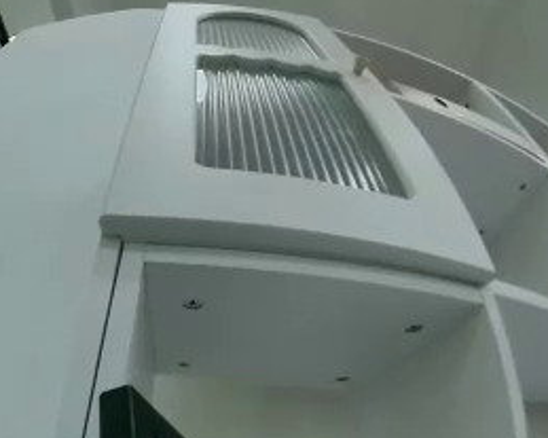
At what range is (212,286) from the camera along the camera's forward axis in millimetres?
216

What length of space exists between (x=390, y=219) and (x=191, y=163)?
0.15 m

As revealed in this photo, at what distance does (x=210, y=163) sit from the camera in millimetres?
260

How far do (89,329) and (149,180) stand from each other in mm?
113

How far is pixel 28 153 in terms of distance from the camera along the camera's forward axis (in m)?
0.80

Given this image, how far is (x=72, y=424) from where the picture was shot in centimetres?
10.8

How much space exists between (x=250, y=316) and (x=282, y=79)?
304 mm

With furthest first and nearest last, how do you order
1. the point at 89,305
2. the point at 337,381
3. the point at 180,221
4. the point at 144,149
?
the point at 337,381, the point at 144,149, the point at 180,221, the point at 89,305

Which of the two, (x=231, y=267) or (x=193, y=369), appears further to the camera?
(x=193, y=369)

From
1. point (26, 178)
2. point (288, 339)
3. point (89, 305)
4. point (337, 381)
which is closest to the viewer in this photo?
point (89, 305)

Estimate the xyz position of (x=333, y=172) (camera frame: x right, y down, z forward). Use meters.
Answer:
(0.048, -0.038, 0.292)

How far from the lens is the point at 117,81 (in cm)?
114.6

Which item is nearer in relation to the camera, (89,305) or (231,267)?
(89,305)

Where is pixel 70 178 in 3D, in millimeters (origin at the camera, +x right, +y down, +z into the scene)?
(-488, -136, 730)

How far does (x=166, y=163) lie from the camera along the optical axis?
0.24 m

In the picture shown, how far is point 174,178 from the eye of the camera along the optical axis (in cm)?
22.6

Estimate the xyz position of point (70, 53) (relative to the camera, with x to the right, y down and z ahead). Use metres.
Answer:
(-0.881, -0.901, 1.419)

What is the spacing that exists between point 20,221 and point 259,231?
68.4cm

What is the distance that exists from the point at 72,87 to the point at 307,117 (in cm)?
114.4

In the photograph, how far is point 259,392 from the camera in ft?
1.40

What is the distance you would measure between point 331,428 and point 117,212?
41.7 centimetres

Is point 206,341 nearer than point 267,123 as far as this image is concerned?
Yes

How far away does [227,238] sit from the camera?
211 mm
